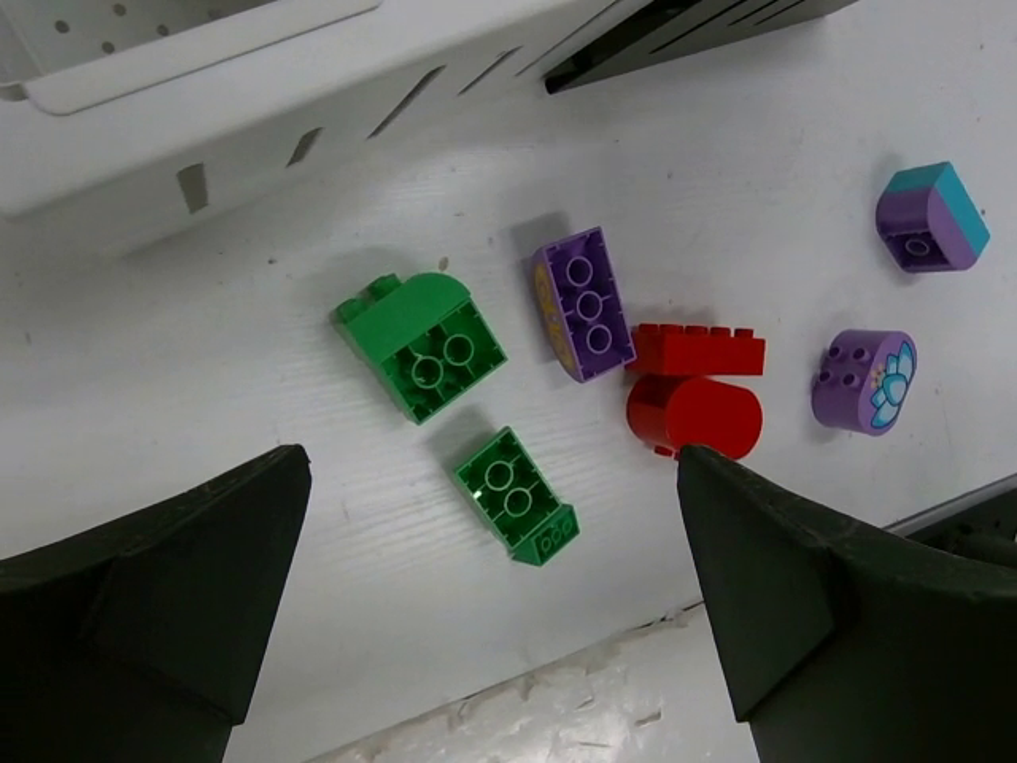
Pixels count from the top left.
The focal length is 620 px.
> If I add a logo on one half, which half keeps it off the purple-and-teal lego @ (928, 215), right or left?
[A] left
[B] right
A
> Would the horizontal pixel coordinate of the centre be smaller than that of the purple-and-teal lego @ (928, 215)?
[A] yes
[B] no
A
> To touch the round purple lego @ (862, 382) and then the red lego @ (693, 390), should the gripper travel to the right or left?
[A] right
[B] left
B
